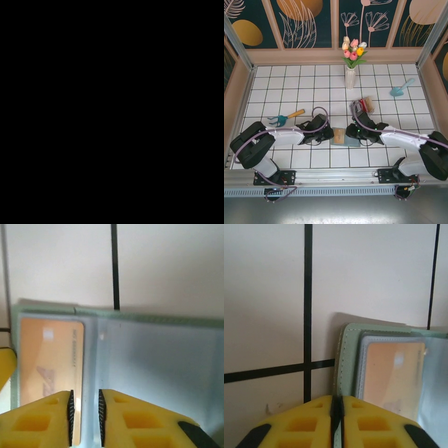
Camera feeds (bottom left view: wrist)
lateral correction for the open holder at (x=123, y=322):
Right.
